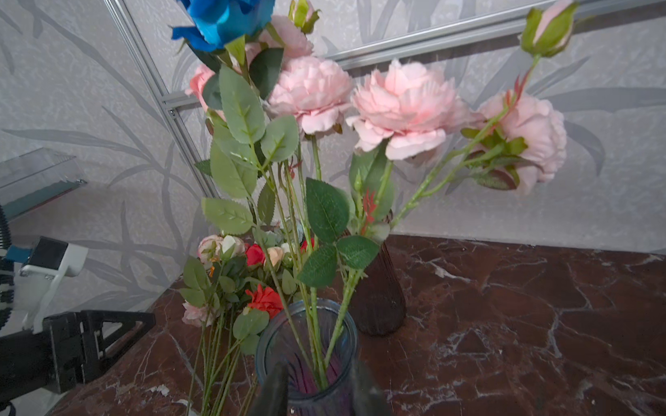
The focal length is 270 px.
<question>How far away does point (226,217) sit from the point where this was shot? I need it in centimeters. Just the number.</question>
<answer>26.4</answer>
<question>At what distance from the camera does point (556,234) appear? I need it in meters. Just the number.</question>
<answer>0.573</answer>
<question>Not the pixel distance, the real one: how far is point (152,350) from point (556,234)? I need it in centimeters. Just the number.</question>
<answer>86.8</answer>
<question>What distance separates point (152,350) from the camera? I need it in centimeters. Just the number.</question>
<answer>56.0</answer>
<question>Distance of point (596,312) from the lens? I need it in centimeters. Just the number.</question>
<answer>44.7</answer>
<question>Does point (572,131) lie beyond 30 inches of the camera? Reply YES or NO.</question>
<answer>NO</answer>
